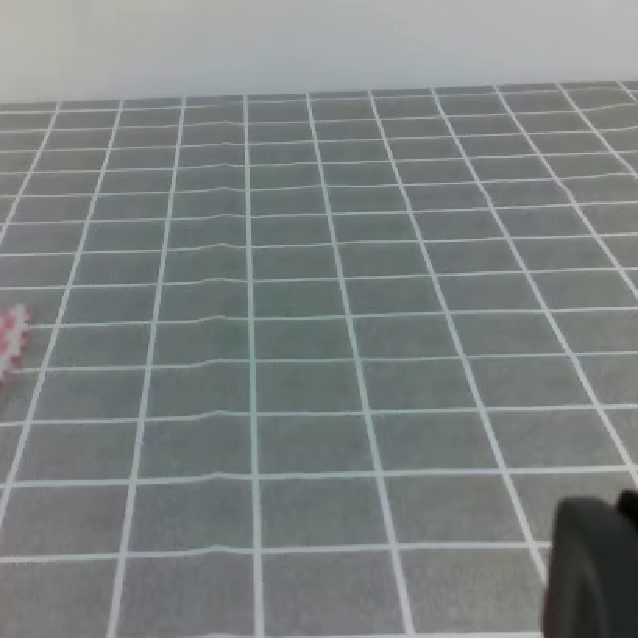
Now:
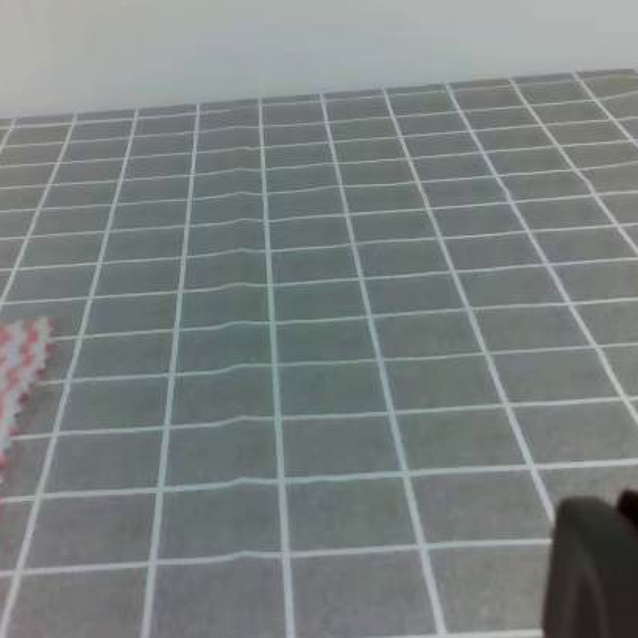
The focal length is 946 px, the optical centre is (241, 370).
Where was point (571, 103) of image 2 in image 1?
[554, 113]
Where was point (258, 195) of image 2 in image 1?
[240, 191]
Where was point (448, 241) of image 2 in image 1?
[428, 244]
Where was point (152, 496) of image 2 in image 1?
[124, 488]
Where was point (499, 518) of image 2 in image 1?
[471, 521]
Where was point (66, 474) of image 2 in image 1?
[38, 463]
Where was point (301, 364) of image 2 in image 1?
[279, 361]
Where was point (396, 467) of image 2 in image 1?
[371, 466]
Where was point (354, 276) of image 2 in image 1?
[334, 276]
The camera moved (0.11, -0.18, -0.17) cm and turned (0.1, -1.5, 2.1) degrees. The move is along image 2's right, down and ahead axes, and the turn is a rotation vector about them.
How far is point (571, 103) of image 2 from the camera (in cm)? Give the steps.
In image 1: (554, 113)
Lens distortion: small
With the camera's turn undone = (554, 113) rotated by (-0.1, 1.5, -2.1) degrees = (572, 101)
Disparity in y = 101 - 103 = -2 px, too small to triangulate
Depth by eye ≈ 70.1 cm
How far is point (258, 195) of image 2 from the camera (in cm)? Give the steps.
In image 1: (240, 191)
Lens distortion: small
With the camera's turn undone = (240, 191) rotated by (-0.1, 1.5, -2.1) degrees = (258, 192)
Disparity in y = 192 - 195 = -3 px, too small to triangulate
Depth by eye ≈ 60.7 cm
